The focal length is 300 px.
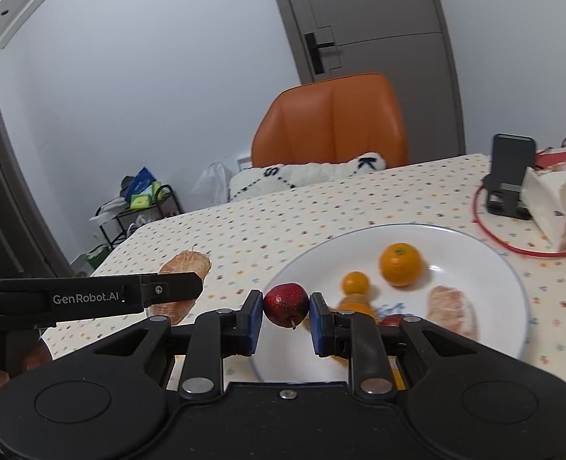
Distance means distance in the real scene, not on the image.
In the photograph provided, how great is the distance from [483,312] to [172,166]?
1989 millimetres

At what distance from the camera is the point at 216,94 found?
162.7cm

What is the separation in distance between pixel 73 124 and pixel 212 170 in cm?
130.5

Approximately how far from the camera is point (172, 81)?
1603mm

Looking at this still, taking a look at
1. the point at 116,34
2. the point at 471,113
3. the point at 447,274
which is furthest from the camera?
the point at 116,34

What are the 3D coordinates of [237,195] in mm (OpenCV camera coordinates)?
(-129, -99, 859)

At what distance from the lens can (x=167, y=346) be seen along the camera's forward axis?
0.268ft

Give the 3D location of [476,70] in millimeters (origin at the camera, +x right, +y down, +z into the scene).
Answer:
(930, -767, 1095)

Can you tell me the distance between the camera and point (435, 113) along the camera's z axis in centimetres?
149.2

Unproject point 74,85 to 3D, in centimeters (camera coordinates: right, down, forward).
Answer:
(-152.3, -103.9, 164.2)

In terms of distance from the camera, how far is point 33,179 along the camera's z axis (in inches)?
79.30

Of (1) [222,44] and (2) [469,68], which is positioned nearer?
(2) [469,68]

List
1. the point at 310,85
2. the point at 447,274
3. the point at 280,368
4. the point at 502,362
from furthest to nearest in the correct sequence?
the point at 310,85
the point at 447,274
the point at 280,368
the point at 502,362

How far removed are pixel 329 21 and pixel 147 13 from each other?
1102mm

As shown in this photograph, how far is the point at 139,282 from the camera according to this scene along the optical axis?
0.140 meters

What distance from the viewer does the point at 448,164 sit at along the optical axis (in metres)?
0.446

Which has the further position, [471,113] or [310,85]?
[471,113]

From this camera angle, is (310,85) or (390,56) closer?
(310,85)

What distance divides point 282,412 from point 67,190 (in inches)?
109.94

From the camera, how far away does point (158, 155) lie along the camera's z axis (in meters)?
1.865

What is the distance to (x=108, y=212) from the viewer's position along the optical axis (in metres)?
1.876

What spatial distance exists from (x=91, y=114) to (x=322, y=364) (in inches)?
89.98

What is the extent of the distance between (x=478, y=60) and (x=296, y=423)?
158.1cm
